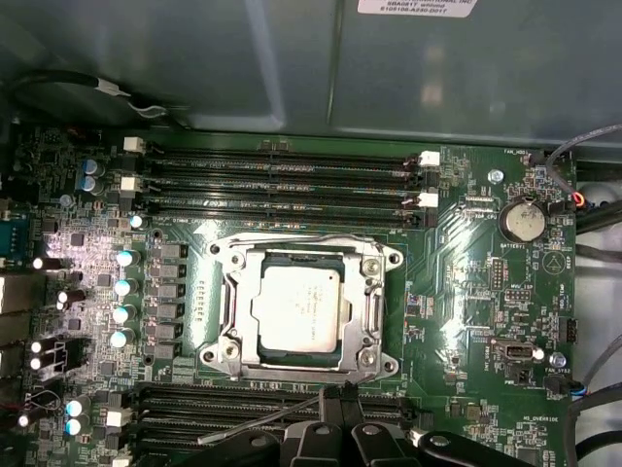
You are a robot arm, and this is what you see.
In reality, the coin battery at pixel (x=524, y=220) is 23 mm wide.
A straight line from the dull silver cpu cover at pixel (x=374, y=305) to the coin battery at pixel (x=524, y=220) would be 89 mm long.
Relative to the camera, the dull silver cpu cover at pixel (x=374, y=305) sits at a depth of 194 mm.
